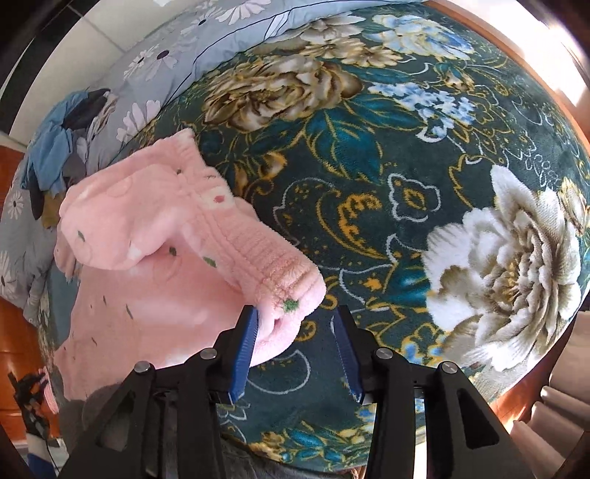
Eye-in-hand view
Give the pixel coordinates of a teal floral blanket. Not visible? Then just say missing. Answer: 369,155
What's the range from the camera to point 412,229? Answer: about 16.3 cm
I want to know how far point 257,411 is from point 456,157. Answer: about 30.2 cm
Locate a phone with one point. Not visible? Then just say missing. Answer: missing
